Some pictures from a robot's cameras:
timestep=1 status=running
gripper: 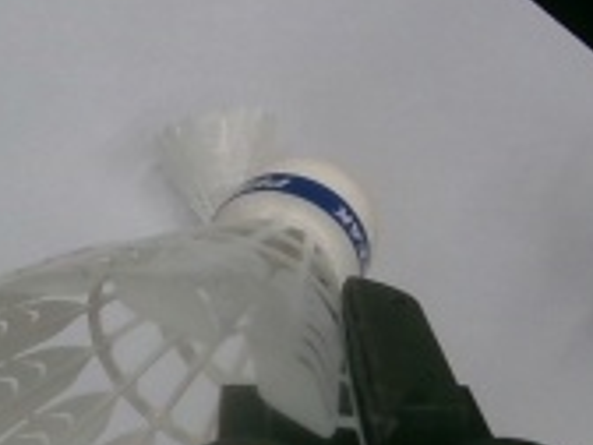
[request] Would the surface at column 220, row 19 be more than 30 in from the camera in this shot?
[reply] Nope.
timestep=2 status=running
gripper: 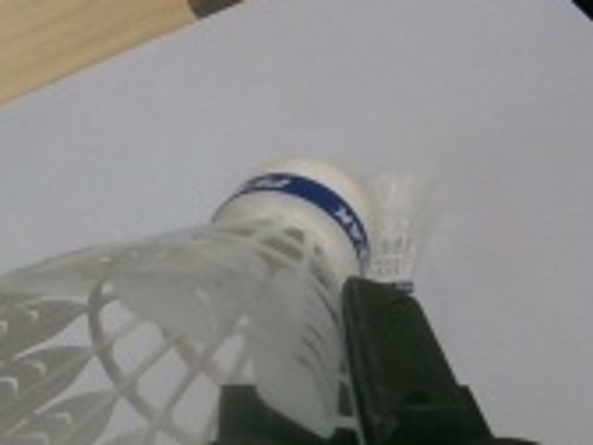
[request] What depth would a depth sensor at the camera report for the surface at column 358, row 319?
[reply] Relative to the camera, the surface at column 358, row 319 sits at a depth of 4.2 in.
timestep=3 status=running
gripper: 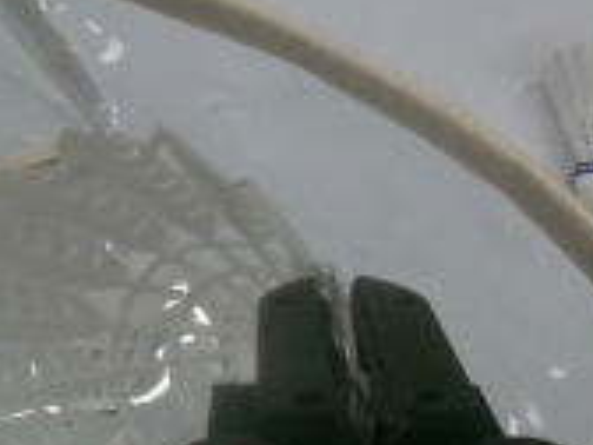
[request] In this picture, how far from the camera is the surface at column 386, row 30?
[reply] As far as I can tell, the surface at column 386, row 30 is 16.4 in from the camera.
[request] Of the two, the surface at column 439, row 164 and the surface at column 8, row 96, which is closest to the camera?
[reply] Between the surface at column 439, row 164 and the surface at column 8, row 96, the one that comes first in depth is the surface at column 8, row 96.
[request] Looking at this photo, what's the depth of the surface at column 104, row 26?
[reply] The surface at column 104, row 26 appears at a camera distance of 14.3 in.
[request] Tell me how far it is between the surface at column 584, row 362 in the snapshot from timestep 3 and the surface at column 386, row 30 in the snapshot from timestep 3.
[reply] Measured in 3D, the distance from the surface at column 584, row 362 in the snapshot from timestep 3 to the surface at column 386, row 30 in the snapshot from timestep 3 is 7.7 in.
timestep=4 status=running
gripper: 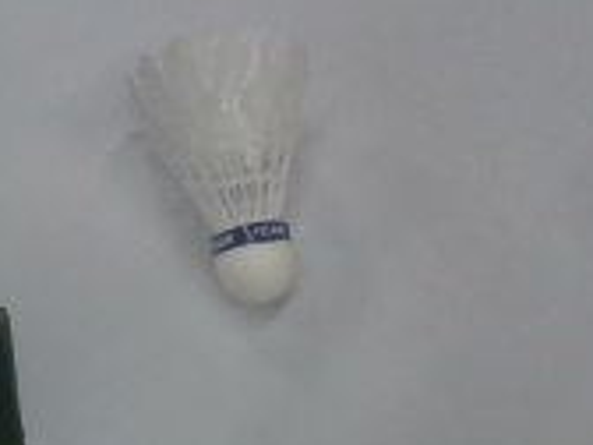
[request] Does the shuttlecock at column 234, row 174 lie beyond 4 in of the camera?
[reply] Yep.
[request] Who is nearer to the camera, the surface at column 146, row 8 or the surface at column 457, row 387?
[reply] Between the surface at column 457, row 387 and the surface at column 146, row 8, the nearer to the camera turns out to be the surface at column 457, row 387.
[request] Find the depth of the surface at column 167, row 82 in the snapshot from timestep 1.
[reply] In camera coordinates, the surface at column 167, row 82 in the snapshot from timestep 1 has a depth of 16.9 in.
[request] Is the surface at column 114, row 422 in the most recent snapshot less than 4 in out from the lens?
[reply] Nope.
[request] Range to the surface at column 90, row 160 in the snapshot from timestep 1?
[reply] The estimated depth of the surface at column 90, row 160 in the snapshot from timestep 1 from the camera is 15.3 in.
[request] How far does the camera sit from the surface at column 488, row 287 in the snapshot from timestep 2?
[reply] The estimated depth of the surface at column 488, row 287 in the snapshot from timestep 2 from the camera is 18.4 in.
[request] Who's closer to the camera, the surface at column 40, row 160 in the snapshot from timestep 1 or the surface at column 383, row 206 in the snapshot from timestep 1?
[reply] Of the surface at column 40, row 160 in the snapshot from timestep 1 and the surface at column 383, row 206 in the snapshot from timestep 1, the lower depth value goes to the surface at column 40, row 160 in the snapshot from timestep 1.
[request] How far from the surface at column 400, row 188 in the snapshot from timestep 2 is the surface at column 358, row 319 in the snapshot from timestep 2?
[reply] Between the surface at column 358, row 319 in the snapshot from timestep 2 and the surface at column 400, row 188 in the snapshot from timestep 2, the distance is 12.3 in.
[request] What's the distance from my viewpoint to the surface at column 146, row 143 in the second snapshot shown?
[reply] The surface at column 146, row 143 in the second snapshot shown appears at a camera distance of 17.4 in.
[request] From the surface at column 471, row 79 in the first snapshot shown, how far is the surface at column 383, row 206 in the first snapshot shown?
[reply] The distance from the surface at column 471, row 79 in the first snapshot shown to the surface at column 383, row 206 in the first snapshot shown is 5.1 in.
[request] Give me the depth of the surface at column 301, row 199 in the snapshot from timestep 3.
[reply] Seen from the camera, the surface at column 301, row 199 in the snapshot from timestep 3 lies at a depth of 14.2 in.
